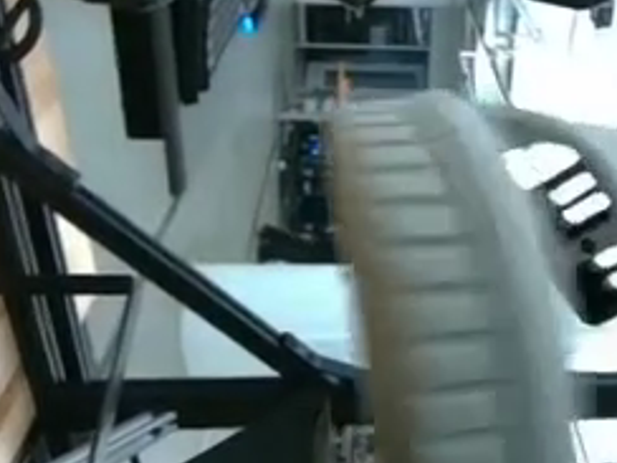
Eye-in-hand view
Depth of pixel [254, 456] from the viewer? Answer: 3.4 in
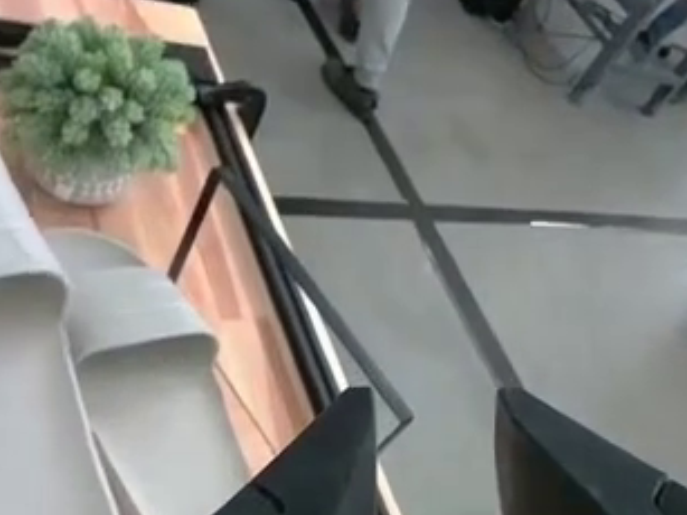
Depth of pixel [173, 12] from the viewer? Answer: 35.4 in
